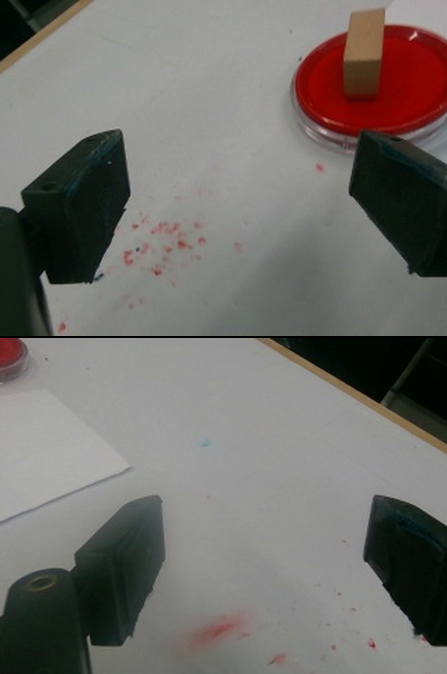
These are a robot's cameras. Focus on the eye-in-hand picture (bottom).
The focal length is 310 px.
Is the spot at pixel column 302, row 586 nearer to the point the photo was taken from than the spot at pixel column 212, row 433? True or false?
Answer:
true
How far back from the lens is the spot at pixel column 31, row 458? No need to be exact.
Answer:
Roughly 19cm from the viewpoint.
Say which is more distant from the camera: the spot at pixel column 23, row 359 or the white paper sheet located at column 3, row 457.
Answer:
The spot at pixel column 23, row 359 lies farther out.
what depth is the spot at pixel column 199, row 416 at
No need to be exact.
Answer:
Roughly 28cm.
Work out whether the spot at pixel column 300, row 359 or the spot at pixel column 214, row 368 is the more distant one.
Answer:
It would be the spot at pixel column 300, row 359.
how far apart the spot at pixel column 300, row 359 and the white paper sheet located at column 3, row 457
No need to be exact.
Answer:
That's roughly 47cm.
